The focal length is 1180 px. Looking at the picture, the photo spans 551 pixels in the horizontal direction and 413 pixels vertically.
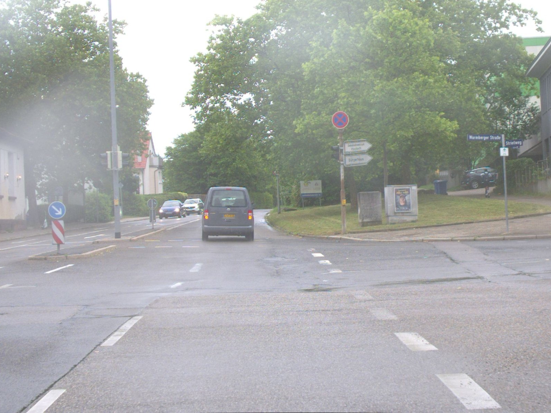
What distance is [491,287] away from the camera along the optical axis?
1897 cm

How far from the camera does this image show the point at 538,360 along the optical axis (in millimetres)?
10582

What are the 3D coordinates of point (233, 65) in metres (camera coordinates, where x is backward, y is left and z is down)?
(-59.98, 2.14, -7.13)

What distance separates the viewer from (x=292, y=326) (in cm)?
1421

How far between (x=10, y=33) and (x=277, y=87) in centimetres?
2304

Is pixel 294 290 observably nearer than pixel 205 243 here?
Yes

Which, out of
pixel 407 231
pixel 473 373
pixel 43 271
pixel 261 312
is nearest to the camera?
pixel 473 373

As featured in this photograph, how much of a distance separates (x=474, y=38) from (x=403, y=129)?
27775 mm

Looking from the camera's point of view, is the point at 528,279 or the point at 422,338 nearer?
the point at 422,338

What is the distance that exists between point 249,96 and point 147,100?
519 inches

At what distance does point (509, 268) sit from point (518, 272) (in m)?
1.35

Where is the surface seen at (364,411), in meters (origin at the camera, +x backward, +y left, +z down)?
(-8.54, -0.65, 1.47)

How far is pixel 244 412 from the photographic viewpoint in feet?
28.0

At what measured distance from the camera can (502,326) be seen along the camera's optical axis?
528 inches

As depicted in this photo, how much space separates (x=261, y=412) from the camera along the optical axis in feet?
27.5

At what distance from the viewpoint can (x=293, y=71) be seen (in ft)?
198

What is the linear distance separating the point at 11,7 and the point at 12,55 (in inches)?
325

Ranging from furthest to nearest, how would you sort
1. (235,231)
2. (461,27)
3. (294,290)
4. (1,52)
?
(461,27) → (1,52) → (235,231) → (294,290)

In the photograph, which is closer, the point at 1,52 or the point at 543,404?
the point at 543,404

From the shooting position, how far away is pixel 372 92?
1921 inches

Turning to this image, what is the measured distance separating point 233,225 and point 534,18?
40.3m

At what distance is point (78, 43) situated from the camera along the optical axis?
7330 centimetres

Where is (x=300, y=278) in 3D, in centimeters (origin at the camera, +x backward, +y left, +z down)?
(-2252, -48, 137)
